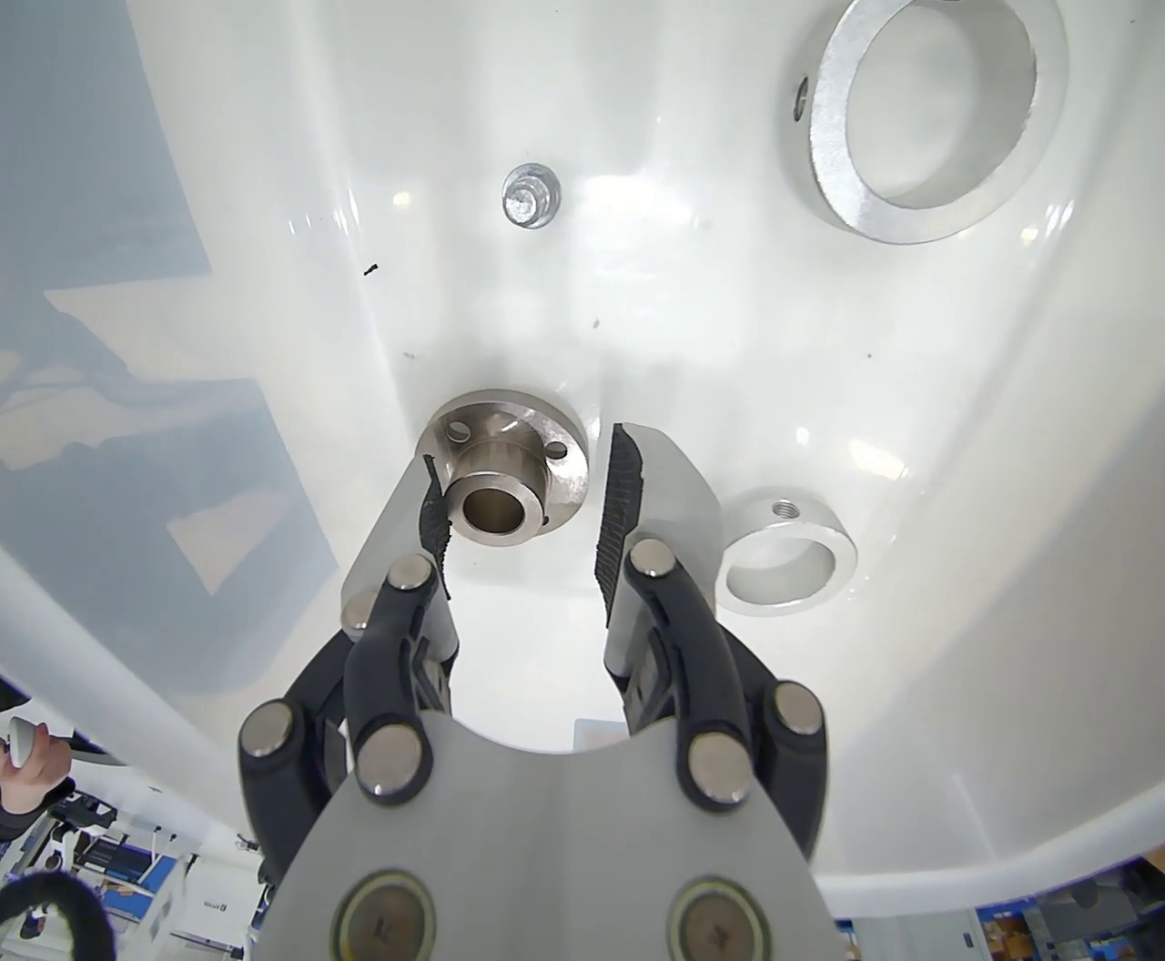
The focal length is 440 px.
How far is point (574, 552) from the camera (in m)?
0.172
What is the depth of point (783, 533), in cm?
14.2
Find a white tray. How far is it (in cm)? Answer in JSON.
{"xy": [911, 380], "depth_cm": 11.7}
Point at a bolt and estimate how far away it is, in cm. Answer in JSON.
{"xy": [530, 195], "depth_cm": 9.6}
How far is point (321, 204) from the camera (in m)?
0.102
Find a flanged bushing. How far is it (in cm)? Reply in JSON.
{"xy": [548, 435], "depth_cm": 12.7}
